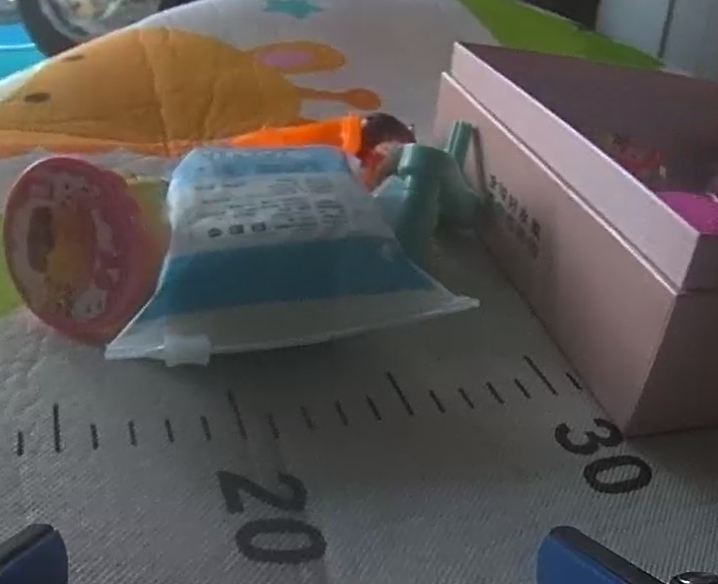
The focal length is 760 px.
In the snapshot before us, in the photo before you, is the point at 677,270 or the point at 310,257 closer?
the point at 677,270

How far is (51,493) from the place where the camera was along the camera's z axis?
6.66 inches

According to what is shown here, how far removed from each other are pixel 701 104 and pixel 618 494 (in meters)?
0.273

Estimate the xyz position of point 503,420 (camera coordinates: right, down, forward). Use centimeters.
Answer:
(4.4, 3.8, 22.2)

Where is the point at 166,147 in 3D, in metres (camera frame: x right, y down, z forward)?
(-0.097, -0.075, 0.374)

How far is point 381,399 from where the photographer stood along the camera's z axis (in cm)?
22.2

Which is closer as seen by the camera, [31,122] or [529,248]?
[529,248]

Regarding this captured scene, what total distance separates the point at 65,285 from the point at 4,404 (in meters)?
0.044

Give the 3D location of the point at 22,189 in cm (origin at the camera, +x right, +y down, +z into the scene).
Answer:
(-10.4, -3.4, 21.9)

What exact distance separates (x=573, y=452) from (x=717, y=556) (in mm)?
53

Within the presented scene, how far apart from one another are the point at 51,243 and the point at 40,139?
16.3 cm

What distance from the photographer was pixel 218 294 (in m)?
0.207

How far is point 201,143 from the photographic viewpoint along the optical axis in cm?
38.4

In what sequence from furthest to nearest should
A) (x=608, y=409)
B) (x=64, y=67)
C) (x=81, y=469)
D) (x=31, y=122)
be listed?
(x=64, y=67)
(x=31, y=122)
(x=608, y=409)
(x=81, y=469)

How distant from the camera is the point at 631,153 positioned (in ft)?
1.281

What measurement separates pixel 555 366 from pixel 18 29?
7.305ft

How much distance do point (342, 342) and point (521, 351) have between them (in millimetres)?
61

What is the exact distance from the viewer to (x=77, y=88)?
40.7cm

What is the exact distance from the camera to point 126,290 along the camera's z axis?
0.719 ft

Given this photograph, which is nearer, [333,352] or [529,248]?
[333,352]

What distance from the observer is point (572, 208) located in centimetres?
24.8

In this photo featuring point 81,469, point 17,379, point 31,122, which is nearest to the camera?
point 81,469

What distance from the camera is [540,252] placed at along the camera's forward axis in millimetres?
270
